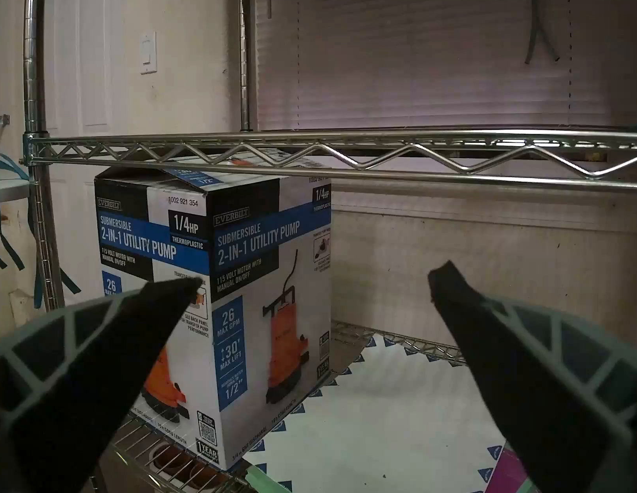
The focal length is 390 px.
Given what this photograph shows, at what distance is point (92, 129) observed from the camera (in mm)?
1209

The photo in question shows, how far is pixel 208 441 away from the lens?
1.432ft

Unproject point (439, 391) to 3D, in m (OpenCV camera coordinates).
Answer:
(0.158, 0.192, 0.512)

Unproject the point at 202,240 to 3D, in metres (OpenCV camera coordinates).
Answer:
(-0.109, -0.004, 0.357)

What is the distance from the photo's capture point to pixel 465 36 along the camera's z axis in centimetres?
66.4

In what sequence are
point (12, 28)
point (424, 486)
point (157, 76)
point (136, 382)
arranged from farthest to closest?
point (12, 28), point (157, 76), point (424, 486), point (136, 382)

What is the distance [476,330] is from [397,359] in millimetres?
516

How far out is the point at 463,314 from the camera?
0.304 ft

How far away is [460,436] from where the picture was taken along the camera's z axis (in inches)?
17.33

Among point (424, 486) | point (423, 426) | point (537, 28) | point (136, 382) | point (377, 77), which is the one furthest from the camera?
point (377, 77)

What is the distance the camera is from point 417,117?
2.490 feet

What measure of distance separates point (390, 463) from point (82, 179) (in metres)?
1.33

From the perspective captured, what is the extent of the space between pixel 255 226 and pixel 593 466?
0.37m

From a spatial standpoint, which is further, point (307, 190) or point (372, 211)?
point (372, 211)

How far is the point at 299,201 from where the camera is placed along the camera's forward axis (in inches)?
18.70

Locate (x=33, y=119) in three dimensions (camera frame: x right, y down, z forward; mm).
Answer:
(-351, -148, 413)

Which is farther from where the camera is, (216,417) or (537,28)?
(537,28)

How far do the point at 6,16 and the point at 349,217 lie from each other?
72.91 inches

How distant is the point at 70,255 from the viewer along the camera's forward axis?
4.711 feet

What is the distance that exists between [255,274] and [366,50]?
1.938 ft

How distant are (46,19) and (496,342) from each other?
1847mm

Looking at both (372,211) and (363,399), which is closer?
(363,399)

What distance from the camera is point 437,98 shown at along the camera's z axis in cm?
72.7
